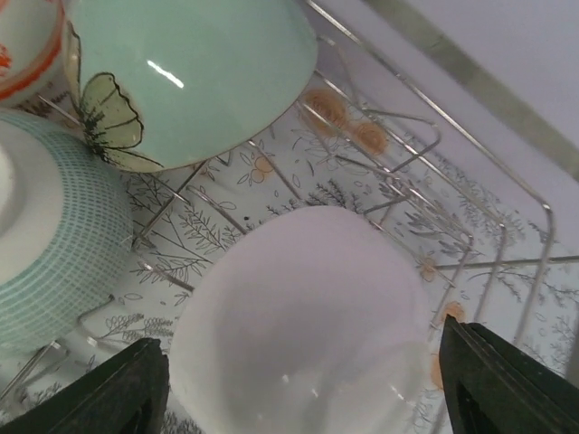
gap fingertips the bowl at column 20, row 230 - 11.2 centimetres
